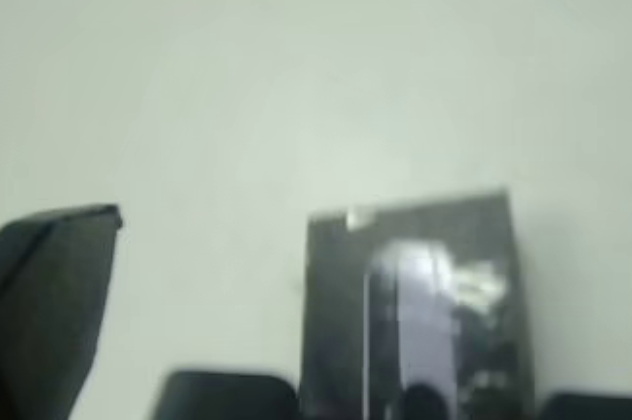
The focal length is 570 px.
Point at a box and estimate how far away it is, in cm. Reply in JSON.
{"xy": [417, 284], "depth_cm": 13.6}
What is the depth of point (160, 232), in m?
0.202
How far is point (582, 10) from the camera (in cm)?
18.9
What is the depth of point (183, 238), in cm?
19.8
